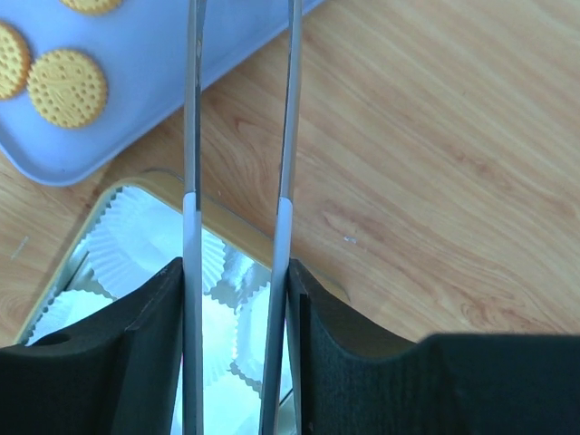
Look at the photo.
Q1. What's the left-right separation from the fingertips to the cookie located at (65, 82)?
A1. 11.1 centimetres left.

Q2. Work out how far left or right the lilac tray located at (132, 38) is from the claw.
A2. 7.0 centimetres left.

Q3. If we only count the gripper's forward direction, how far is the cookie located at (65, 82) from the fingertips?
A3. ~13.7 centimetres.

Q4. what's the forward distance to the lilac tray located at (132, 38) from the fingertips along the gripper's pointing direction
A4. ~15.9 centimetres.

